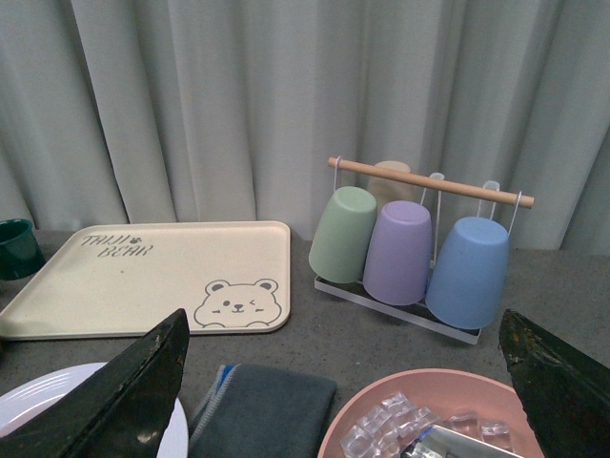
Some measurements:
Q1. How much further along its pointing direction must the tool tip go to reach the level of the plate seen at column 57, row 382? Reply in plain English.
A1. Something like 18.1 cm.

Q2. How much further along its pointing direction must the tool tip go to reach the level of the cup rack seen at column 435, row 178? Reply in plain English.
A2. Something like 36.4 cm.

Q3. how much to move the arm left or right and up or down so it lines up with the plate seen at column 57, row 382
Reply in plain English.
A3. Approximately 26.3 cm to the left and 25.6 cm down.

Q4. If the gripper were to line up with the cup rack seen at column 435, row 178, would it shift left or right? Reply in plain English.
A4. Right, that's it.

